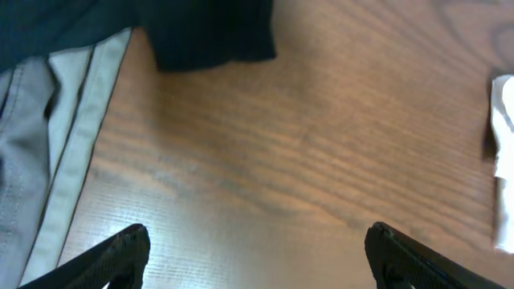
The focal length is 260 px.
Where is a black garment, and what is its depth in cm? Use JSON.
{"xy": [206, 32], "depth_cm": 18.0}
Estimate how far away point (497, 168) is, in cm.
31.0
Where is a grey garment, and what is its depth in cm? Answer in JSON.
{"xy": [27, 95], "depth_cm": 15.0}
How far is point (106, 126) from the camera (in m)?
0.188
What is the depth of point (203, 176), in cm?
21.1
